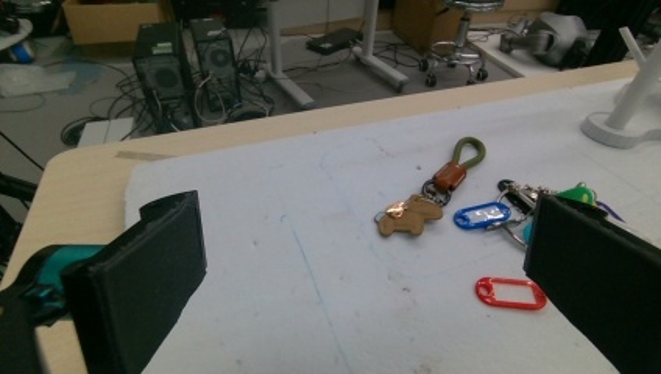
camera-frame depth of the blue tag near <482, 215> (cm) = 28.9
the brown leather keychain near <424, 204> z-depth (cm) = 29.0
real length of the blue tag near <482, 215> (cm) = 4.7
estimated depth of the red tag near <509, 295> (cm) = 23.9
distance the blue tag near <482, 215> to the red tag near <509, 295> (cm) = 7.2
